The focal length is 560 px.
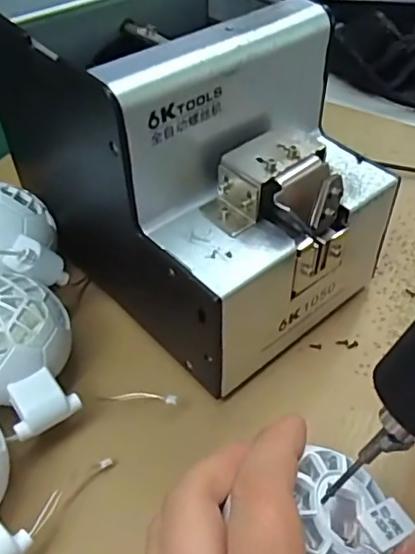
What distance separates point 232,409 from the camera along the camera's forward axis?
0.28m

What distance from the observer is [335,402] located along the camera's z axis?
0.28 meters

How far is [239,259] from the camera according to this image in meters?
0.24

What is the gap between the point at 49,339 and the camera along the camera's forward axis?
26.3 cm

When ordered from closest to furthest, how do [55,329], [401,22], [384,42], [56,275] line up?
[55,329]
[56,275]
[384,42]
[401,22]

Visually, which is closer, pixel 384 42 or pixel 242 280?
pixel 242 280

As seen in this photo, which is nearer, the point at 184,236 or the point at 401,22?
the point at 184,236

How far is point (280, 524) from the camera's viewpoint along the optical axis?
6.64 inches

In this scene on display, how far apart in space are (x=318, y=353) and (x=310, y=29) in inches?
6.45

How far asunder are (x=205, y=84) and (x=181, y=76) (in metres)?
0.01

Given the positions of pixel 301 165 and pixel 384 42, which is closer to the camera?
pixel 301 165

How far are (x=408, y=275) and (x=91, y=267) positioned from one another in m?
0.19

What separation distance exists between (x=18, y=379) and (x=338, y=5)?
46.3 centimetres

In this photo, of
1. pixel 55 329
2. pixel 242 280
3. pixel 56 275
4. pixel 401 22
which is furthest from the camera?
pixel 401 22

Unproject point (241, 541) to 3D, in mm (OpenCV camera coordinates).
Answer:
(10, 79, 166)

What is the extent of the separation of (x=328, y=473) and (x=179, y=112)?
0.15 m

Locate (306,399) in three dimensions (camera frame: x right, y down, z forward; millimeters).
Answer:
(51, 63, 284)

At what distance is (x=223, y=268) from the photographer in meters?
0.24

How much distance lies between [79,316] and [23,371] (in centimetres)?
6.9

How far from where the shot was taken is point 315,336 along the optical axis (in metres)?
0.31

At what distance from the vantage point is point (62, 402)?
0.26 metres

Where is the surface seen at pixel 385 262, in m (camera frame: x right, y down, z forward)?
(0.114, -0.009, 0.349)

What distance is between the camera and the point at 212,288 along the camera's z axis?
0.753 feet
